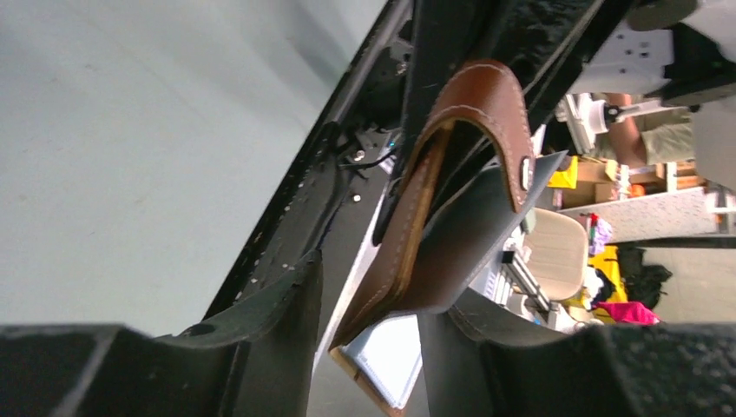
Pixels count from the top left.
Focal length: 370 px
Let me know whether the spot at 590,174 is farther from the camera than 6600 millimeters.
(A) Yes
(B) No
B
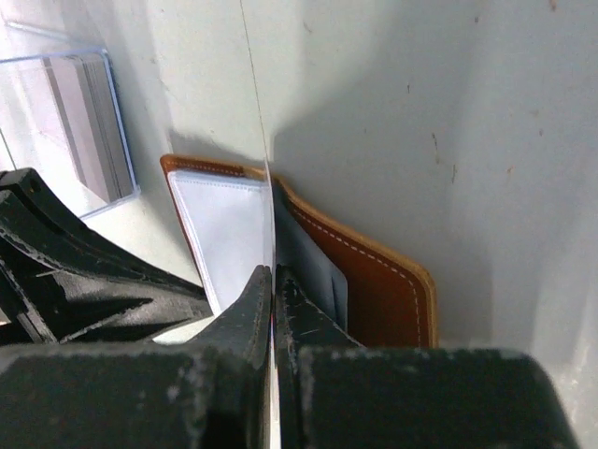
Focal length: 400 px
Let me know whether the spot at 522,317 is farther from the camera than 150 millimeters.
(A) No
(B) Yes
A
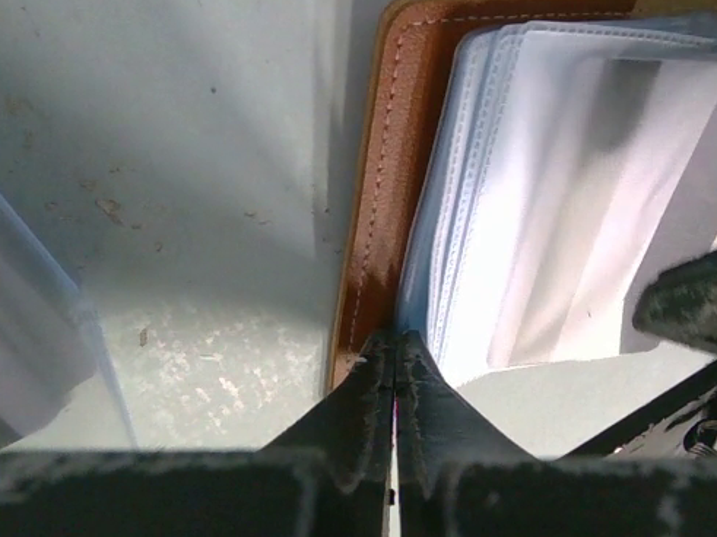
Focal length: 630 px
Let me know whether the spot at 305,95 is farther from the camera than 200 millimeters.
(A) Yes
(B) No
B
